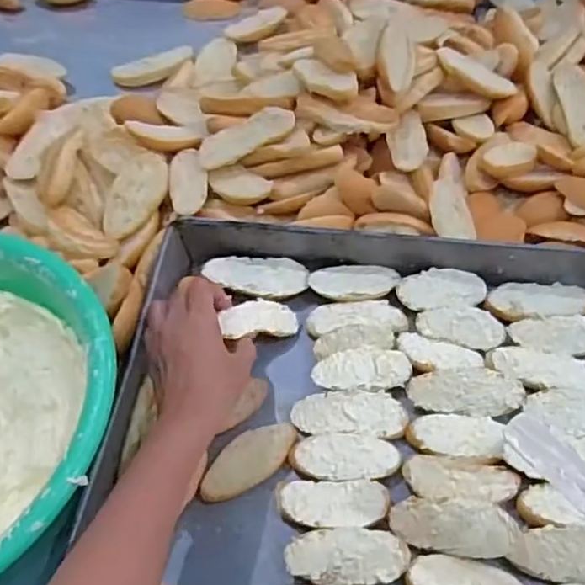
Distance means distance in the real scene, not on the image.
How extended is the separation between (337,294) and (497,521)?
0.249 metres

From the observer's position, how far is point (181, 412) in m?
0.441

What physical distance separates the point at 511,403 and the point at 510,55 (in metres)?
0.398

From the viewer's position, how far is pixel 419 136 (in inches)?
25.57

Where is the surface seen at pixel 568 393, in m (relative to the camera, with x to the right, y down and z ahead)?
(0.237, 0.087, 0.486)

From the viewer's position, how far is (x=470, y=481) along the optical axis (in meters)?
0.461

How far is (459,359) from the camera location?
0.531m

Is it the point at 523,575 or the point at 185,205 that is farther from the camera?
the point at 185,205

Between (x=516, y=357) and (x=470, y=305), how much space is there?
6.6 centimetres

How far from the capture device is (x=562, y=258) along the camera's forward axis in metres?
0.539

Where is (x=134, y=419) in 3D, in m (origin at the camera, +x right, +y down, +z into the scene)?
(-0.125, 0.105, 0.508)

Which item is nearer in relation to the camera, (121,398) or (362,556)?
(362,556)

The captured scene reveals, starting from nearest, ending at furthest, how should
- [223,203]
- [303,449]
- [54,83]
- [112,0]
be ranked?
[303,449] < [223,203] < [54,83] < [112,0]

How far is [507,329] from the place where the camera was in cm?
54.0

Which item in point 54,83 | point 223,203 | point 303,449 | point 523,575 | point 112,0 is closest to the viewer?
point 523,575

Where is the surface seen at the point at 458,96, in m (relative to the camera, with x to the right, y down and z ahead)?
(0.184, -0.211, 0.669)

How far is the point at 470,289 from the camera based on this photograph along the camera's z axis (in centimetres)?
56.4

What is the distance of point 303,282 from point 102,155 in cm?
23.7

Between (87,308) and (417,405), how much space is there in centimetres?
27.4

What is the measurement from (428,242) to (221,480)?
0.282m

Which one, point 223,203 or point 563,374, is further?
point 223,203

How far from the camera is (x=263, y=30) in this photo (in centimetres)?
82.9

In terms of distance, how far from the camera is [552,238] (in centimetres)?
57.7
